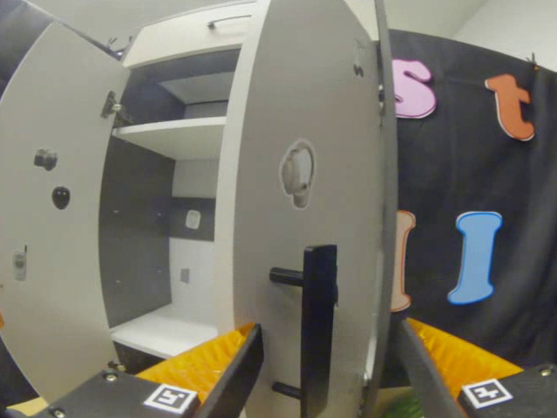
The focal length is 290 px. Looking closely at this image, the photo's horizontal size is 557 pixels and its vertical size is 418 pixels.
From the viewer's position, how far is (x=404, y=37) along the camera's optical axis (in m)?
0.697

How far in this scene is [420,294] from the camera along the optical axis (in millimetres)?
680

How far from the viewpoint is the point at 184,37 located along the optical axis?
43.9 centimetres

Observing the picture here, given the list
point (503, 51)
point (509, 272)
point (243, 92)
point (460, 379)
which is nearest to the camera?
point (460, 379)

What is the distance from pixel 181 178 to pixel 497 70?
1.070 meters

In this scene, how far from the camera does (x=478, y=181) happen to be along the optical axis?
628 millimetres

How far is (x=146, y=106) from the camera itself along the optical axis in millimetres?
561

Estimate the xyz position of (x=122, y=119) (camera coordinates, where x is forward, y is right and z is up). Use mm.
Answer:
(491, -333, 204)

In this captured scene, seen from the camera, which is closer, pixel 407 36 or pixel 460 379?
pixel 460 379

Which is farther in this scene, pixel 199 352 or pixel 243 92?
pixel 243 92

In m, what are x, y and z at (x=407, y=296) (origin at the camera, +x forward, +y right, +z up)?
(0.690, 0.356, -0.283)

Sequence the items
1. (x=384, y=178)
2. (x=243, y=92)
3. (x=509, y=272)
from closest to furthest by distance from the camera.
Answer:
(x=243, y=92) → (x=384, y=178) → (x=509, y=272)

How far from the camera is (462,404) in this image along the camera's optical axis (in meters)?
0.055

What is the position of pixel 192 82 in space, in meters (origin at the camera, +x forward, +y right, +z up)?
(0.566, -0.211, 0.326)

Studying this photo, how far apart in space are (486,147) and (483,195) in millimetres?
166

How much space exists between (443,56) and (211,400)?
102.4cm

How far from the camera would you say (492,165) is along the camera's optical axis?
2.014 ft

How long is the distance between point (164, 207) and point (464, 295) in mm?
886

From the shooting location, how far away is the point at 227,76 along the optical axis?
0.539m

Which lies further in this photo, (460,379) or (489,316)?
(489,316)

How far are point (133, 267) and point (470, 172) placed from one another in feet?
2.976

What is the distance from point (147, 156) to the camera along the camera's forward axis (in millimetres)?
615

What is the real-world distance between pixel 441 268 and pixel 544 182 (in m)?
0.460
